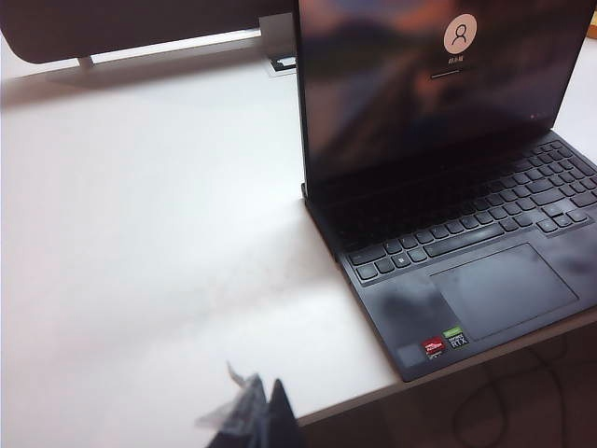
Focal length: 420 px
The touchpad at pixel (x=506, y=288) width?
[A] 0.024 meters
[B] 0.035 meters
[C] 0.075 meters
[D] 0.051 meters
C
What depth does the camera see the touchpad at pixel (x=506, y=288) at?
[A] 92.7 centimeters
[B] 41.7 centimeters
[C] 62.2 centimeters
B
